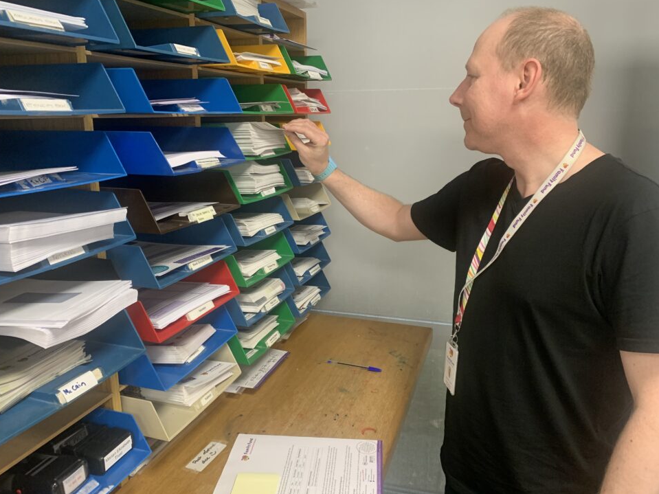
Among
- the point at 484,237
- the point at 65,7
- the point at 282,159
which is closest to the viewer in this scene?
the point at 65,7

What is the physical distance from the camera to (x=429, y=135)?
203 centimetres

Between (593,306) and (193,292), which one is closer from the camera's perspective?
(593,306)

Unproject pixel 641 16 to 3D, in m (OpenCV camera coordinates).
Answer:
(1.07, -0.79, 1.74)

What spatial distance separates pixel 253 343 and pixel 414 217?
627mm

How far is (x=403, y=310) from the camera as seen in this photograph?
2212mm

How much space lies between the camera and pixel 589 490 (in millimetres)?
1069

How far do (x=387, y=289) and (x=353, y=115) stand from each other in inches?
30.0

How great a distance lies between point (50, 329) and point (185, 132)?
2.14 feet

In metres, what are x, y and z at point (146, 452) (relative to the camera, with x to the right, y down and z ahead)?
(-0.40, 0.45, 1.10)

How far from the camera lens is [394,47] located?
78.7 inches

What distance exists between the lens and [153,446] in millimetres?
1274

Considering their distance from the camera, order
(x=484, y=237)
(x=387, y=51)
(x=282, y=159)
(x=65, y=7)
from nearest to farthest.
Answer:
(x=65, y=7) → (x=484, y=237) → (x=282, y=159) → (x=387, y=51)

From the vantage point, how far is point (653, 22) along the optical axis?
1731 millimetres

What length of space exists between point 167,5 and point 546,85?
2.92 ft

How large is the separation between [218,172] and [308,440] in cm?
73

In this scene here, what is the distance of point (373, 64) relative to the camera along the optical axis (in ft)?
6.69

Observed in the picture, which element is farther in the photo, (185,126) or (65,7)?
(185,126)

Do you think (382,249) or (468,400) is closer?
(468,400)

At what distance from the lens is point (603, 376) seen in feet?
3.32

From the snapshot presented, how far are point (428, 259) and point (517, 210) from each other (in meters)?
1.01

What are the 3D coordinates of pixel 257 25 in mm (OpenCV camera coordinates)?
(-214, -658, 1501)

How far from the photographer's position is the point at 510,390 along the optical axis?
1101 mm
